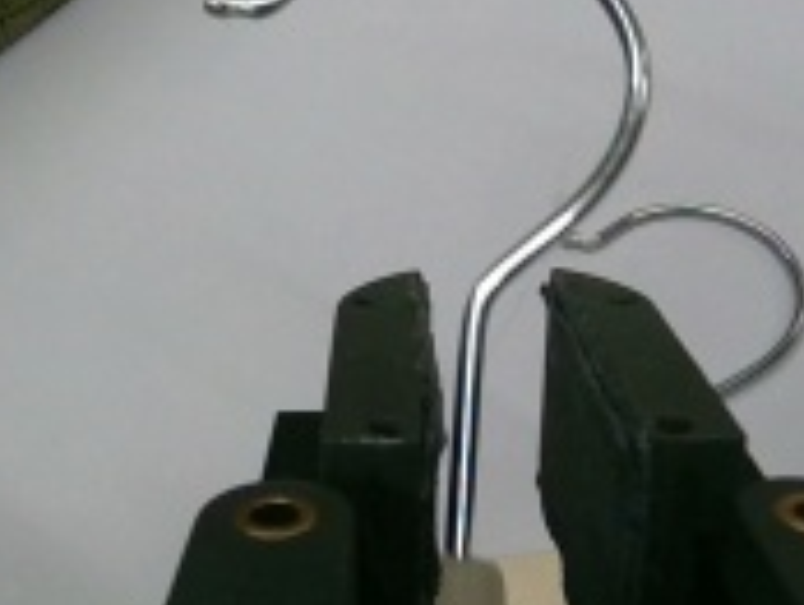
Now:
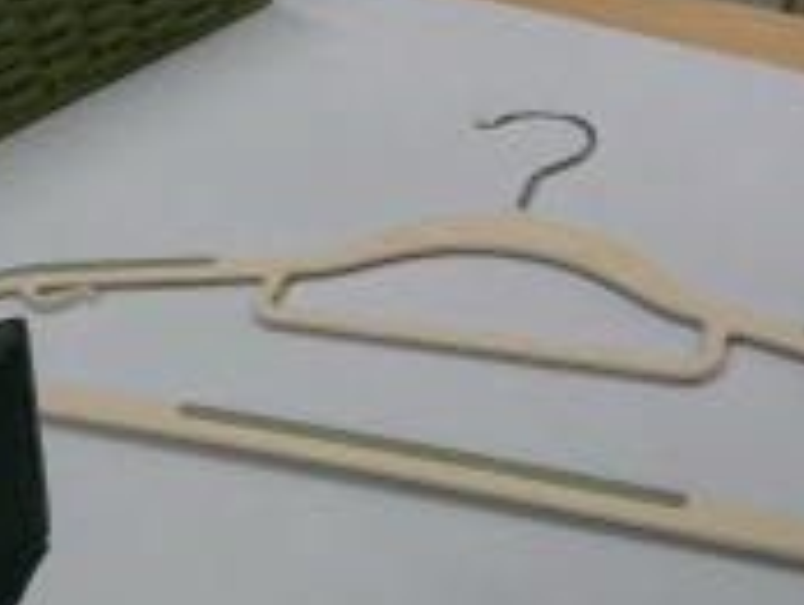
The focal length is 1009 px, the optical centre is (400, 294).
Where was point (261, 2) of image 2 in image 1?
out of view
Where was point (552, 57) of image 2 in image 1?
[682, 45]
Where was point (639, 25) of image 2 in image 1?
out of view
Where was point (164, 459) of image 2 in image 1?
out of view
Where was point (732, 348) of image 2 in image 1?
out of view
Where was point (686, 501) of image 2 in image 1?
out of view
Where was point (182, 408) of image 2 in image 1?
out of view
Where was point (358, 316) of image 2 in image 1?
out of view
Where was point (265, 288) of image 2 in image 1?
out of view
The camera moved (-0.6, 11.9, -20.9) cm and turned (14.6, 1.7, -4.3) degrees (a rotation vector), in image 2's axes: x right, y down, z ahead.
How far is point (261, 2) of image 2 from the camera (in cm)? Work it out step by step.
In image 1: out of view, so can't triangulate
Estimated depth ≈ 55.2 cm
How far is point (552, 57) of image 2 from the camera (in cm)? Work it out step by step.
In image 1: (682, 45)
Lens distortion: small
Without the rotation = (682, 45) rotated by (-14.6, -1.7, 4.3) degrees = (651, 327)
Parallax in y = 327 - 57 = 270 px
Pixels from centre = 327 - 294 = 33 px
Depth = (focal length * move down - pixels from centre * move ahead) / parallax = (1009 * 11.9 - 33 * (-20.9)) / 270 = (12007.1 - (-689.7)) / 270 = 12696.8 / 270 = 47.0 cm
